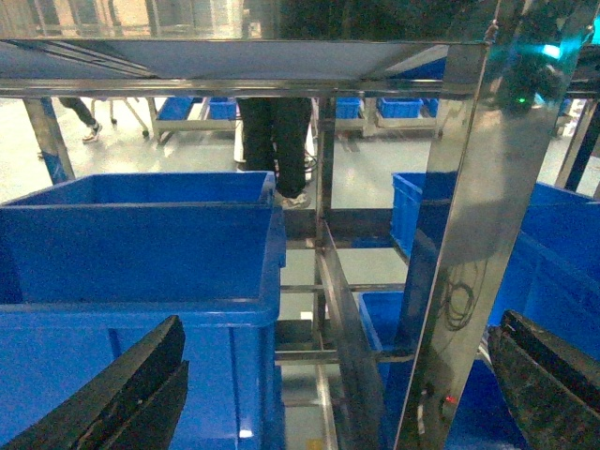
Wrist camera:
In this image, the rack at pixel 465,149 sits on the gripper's right.
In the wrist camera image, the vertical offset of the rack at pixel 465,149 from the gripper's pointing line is 0.018 m up.
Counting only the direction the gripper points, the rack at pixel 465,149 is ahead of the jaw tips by 0.086 m.
